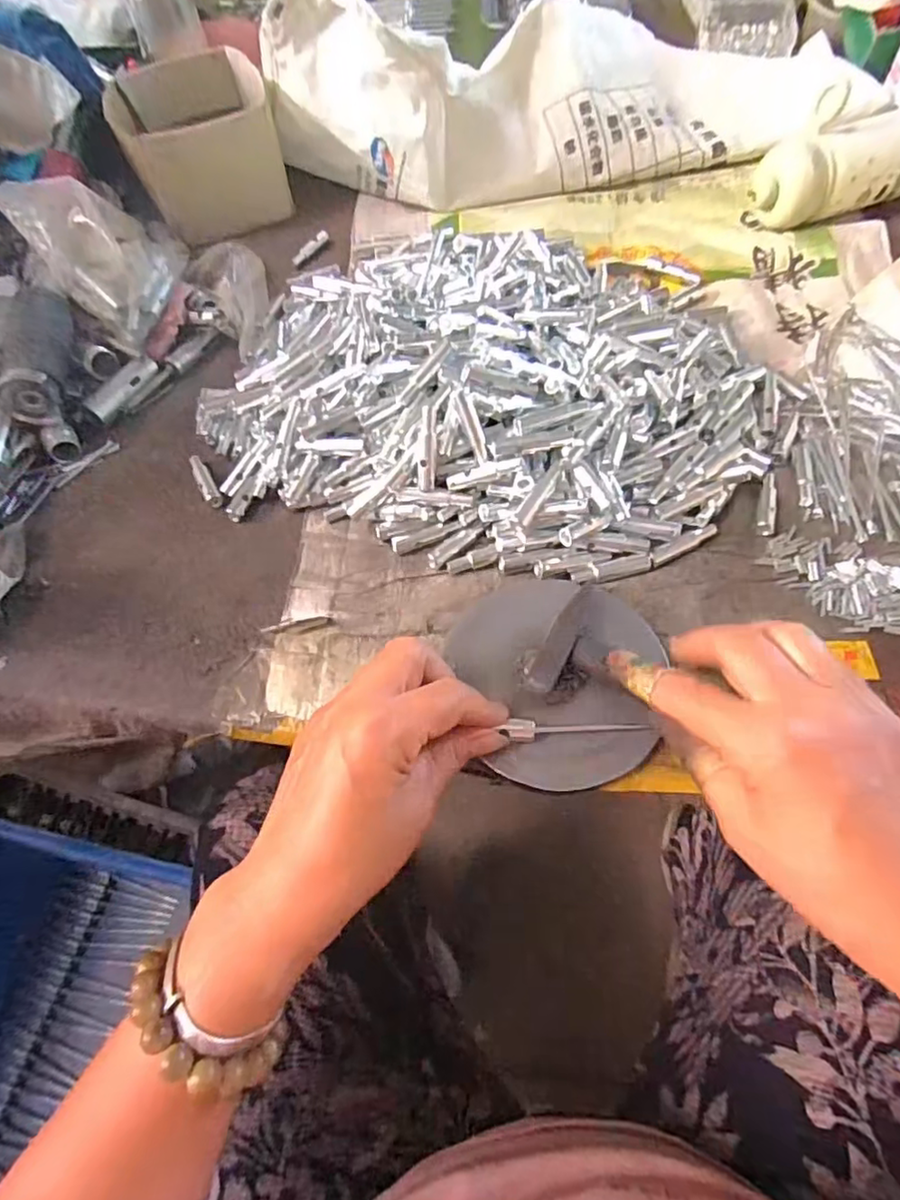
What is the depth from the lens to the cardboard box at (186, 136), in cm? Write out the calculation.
Edge pixels: (168, 60), (222, 241)
True size across the view ~ 19.4 cm
Size in pixels = sqrt((222 - 168)**2 + (241 - 60)**2) = 189 px
Focal length ~ 600 px
Distance from the camera = focal length * true size / size in pixels = 600 * 19.4 / 189 = 61.6 cm
